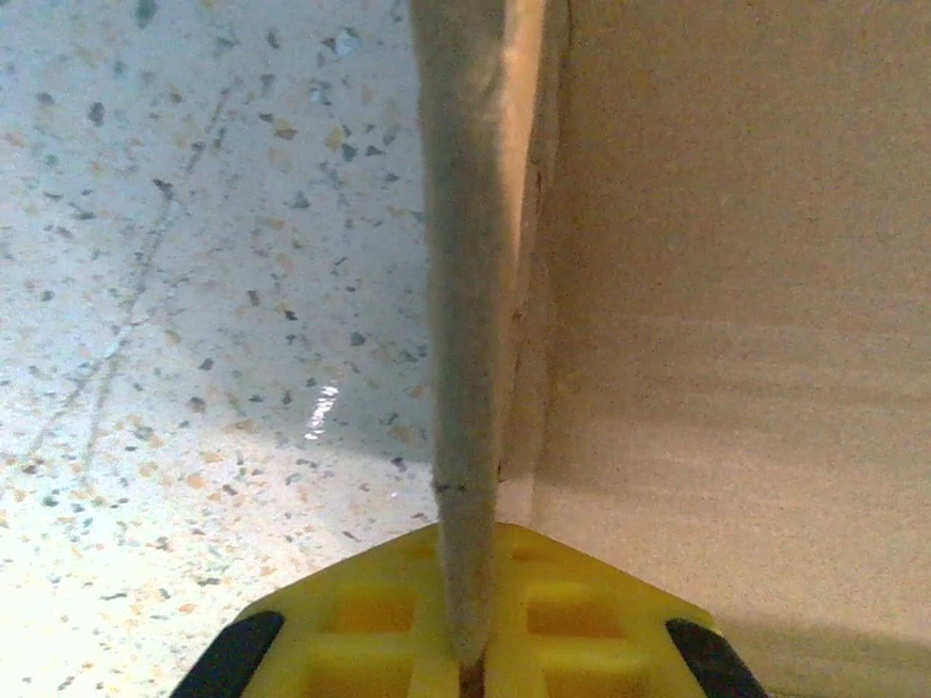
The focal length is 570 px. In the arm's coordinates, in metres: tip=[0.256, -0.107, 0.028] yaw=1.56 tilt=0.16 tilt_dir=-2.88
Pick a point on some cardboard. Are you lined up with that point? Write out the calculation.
Cardboard: pixel (719, 435)
Going straight down, the gripper lands at: (478, 482)
Error right in the image ≈ 0.047 m
Error up in the image ≈ 0.012 m
Image right, in the arm's axes = (cos(yaw), sin(yaw)) = (cos(1.56), sin(1.56)) = (0.011, 1.000)
Image up, in the arm's axes = (-sin(yaw), cos(yaw)) = (-1.000, 0.011)
Move = error right * image right + error up * image up = 0.047 * (0.011, 1.000) + 0.012 * (-1.000, 0.011) = (-0.011, 0.047) m
Target = tip + move = (0.256, -0.107) + (-0.011, 0.047) = (0.245, -0.060) m
Length of the move = sqrt((-0.011)^2 + 0.047^2) = 0.048 m
Lined up (within 0.02 m)? 0.048 >= 0.02, so no
